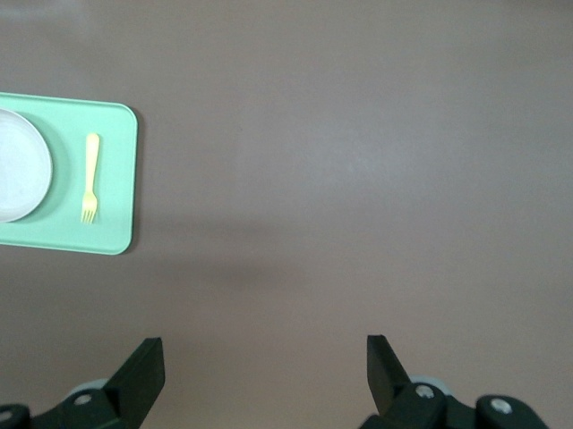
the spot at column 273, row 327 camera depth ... 25 inches
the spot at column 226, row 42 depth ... 23 inches
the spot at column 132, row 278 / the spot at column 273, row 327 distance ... 11 inches
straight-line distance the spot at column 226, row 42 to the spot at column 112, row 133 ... 10 inches
